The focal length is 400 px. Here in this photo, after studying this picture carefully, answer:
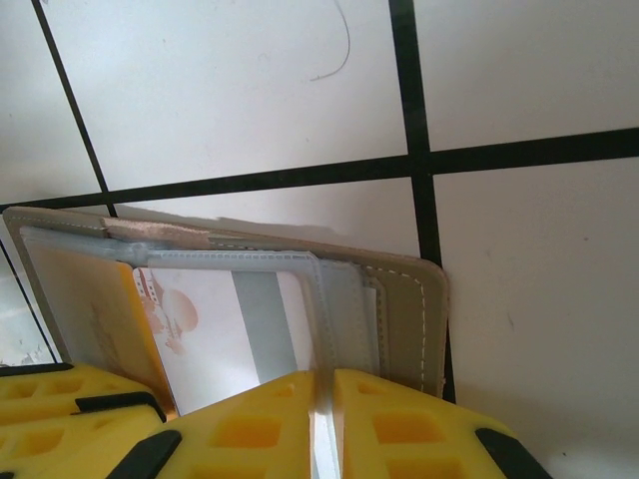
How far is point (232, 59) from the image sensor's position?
0.265ft

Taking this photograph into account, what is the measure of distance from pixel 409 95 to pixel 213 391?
0.307 feet

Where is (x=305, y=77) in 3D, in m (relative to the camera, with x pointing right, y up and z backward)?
(-0.003, 0.031, -0.074)

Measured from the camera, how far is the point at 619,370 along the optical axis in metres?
0.064

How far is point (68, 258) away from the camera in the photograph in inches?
4.89

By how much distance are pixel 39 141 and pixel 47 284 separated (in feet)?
0.164

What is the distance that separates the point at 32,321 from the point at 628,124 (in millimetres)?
242

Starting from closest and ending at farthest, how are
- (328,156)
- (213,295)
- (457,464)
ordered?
(457,464), (328,156), (213,295)

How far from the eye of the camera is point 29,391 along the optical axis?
12.4 centimetres

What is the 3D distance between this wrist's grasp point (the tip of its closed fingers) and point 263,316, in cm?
2.3

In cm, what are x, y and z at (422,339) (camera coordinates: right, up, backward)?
(2.1, -1.9, -7.9)

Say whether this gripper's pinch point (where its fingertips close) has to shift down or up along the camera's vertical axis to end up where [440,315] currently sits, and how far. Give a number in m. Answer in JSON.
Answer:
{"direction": "up", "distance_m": 0.021}

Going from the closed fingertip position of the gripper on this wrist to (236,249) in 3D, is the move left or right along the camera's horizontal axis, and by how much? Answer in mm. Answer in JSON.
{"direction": "left", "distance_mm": 22}

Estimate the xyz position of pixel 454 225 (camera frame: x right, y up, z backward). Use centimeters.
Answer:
(2.4, 0.3, -7.0)

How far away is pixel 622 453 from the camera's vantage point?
0.226 feet

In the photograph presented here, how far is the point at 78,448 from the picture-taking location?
9.8cm

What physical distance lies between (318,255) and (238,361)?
3.9 centimetres

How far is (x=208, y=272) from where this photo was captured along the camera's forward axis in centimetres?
9.6

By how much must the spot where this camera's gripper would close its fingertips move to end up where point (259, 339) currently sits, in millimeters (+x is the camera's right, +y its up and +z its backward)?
(-17, 11, -3)

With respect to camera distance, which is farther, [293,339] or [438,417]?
[293,339]

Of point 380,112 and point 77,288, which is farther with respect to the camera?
point 77,288

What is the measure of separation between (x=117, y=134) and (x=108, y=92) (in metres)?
0.011

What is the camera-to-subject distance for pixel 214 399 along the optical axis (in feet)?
0.372

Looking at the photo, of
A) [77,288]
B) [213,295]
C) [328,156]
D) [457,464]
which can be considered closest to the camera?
[457,464]

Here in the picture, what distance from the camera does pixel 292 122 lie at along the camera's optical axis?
0.079m

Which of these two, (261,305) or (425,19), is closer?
(425,19)

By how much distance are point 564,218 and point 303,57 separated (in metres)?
0.053
